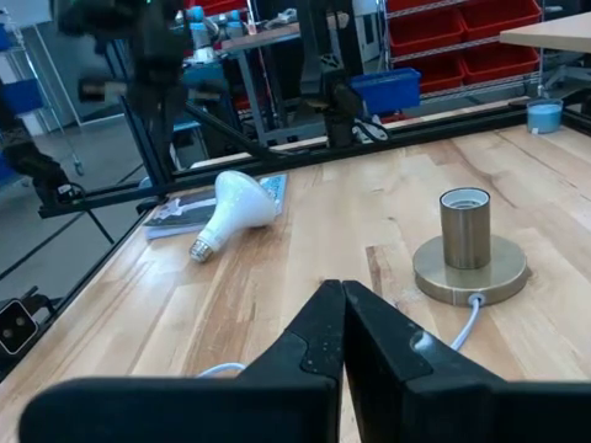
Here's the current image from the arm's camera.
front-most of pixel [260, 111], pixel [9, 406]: Pixel [9, 406]
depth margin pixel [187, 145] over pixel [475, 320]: 231 cm
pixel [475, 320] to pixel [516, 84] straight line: 279 cm
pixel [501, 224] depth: 41 cm
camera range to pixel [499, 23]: 252 cm
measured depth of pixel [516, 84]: 257 cm
